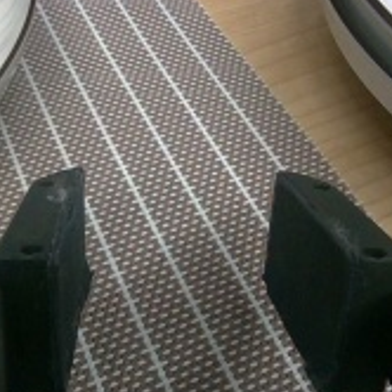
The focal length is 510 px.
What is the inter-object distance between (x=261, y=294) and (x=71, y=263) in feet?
0.166

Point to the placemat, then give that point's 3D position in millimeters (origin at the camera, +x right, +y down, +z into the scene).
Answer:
(152, 126), at (-13, -20, 144)

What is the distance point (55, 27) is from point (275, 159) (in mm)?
85

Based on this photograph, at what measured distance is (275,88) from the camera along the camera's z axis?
157 millimetres

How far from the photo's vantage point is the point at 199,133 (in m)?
0.144

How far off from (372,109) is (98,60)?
83 millimetres

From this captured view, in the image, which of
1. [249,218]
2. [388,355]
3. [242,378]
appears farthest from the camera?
[249,218]

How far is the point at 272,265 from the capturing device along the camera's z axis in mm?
97

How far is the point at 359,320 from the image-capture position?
0.071 meters

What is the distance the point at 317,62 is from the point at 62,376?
12.7 cm

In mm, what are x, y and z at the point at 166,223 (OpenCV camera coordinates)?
(-8, 7, 126)

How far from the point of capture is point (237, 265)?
12.1 cm

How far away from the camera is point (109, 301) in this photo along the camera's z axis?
4.47 inches

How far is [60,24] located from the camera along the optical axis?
0.544 ft

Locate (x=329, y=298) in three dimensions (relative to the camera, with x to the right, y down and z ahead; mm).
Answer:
(18, 14, 74)

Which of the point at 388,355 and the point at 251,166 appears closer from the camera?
the point at 388,355

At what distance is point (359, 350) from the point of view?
0.073 m

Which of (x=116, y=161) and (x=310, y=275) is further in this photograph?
(x=116, y=161)
